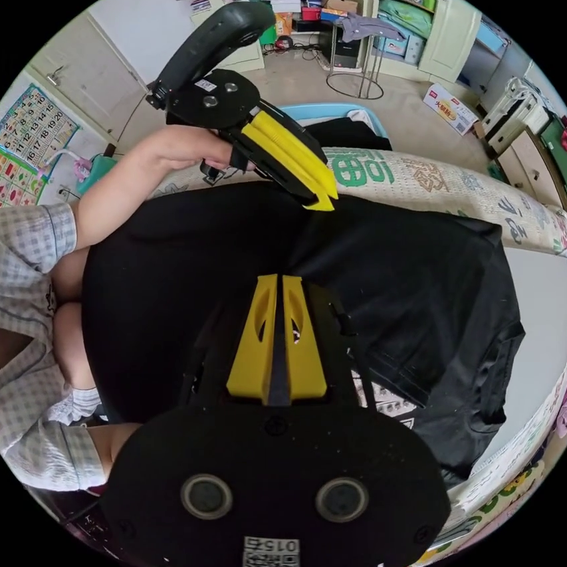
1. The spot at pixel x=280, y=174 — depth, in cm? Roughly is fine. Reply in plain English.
Along the camera's viewing axis, the spot at pixel x=280, y=174 is 13 centimetres out.
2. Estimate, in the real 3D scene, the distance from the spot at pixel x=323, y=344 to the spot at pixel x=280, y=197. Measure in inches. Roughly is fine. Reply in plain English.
The distance separating the spot at pixel x=323, y=344 and the spot at pixel x=280, y=197 is roughly 6 inches.
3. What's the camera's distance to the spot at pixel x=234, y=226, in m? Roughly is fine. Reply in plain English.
Along the camera's viewing axis, the spot at pixel x=234, y=226 is 0.18 metres out.
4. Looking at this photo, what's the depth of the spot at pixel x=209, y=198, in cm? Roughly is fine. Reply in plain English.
From the viewpoint of this photo, the spot at pixel x=209, y=198 is 18 centimetres away.
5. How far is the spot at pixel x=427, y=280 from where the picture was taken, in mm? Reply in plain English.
From the viewpoint of this photo, the spot at pixel x=427, y=280 is 154 millimetres away.
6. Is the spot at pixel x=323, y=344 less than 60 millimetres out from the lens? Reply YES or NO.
NO
